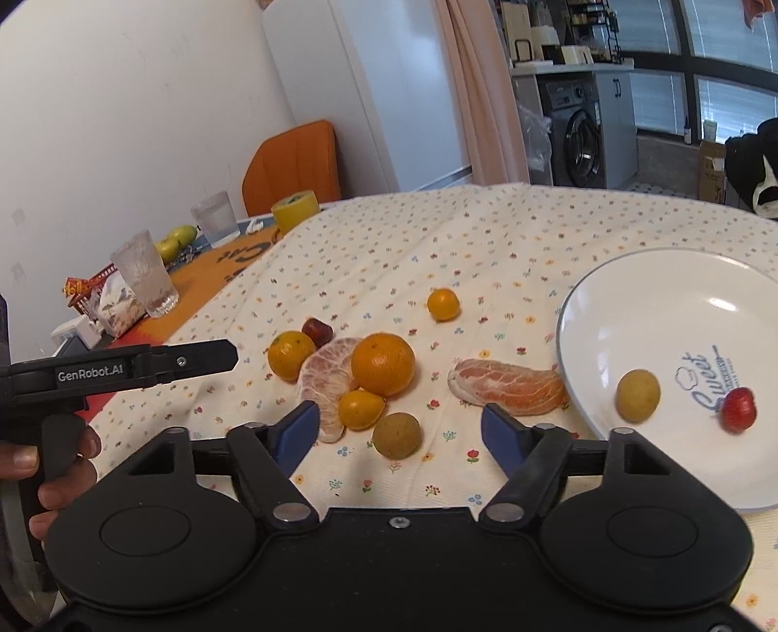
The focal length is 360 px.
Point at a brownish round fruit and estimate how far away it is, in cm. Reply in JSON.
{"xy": [397, 435], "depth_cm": 19.3}
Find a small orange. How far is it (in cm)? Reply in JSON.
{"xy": [443, 304], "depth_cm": 27.9}
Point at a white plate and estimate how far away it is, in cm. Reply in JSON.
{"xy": [632, 286], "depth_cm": 21.9}
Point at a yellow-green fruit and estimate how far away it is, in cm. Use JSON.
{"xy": [637, 395], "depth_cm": 15.6}
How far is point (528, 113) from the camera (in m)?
1.219
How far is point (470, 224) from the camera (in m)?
0.415
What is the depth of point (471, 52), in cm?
93.6
